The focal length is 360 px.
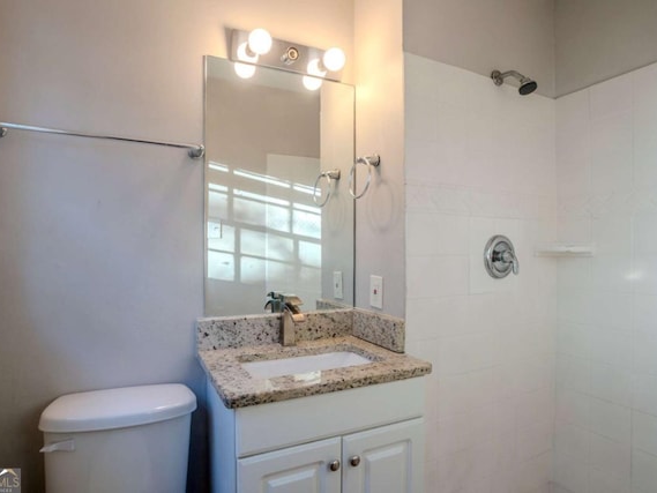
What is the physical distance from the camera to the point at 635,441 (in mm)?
1491

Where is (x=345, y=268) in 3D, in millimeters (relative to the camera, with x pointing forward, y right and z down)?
(1652, 76, 100)

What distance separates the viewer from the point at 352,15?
1.66m

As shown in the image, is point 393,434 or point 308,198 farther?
point 308,198

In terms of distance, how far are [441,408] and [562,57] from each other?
170 centimetres

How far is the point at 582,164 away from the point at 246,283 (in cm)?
158

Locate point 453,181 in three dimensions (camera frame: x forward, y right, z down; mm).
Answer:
(1456, 493, -257)

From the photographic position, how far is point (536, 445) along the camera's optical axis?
1698mm

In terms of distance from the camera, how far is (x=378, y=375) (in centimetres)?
110

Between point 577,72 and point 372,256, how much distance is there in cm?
129

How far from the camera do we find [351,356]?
1.41 meters

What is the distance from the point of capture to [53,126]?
3.82 ft

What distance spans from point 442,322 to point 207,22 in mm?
1474

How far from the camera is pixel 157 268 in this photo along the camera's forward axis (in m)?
1.30

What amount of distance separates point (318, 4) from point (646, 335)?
1916 mm

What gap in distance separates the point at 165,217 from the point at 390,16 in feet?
3.79

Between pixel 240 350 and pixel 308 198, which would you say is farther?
pixel 308 198

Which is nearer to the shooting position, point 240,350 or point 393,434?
point 393,434

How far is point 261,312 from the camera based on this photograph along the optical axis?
147 cm

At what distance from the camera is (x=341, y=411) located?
106 cm

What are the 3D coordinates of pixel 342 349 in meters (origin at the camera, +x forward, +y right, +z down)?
(1.43, 0.05, 0.41)
